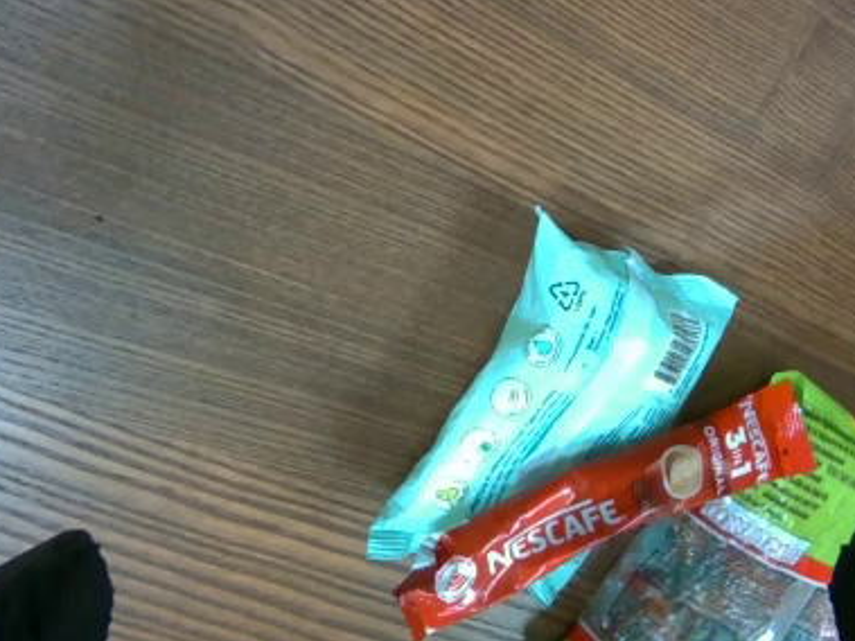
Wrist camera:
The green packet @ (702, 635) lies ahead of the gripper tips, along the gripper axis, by 13.2 cm.
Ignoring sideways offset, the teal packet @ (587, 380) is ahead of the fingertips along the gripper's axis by 12.6 cm.
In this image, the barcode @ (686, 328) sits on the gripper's right.
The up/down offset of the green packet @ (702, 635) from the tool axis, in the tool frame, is 17.0 cm down.
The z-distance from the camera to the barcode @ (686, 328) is 24.1 cm.
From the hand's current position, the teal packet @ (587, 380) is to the right.
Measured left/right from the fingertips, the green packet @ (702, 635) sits 9.1 cm right.
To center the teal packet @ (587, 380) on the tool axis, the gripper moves 3.6 cm right and 4.8 cm down.
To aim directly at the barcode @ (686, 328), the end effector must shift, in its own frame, down.
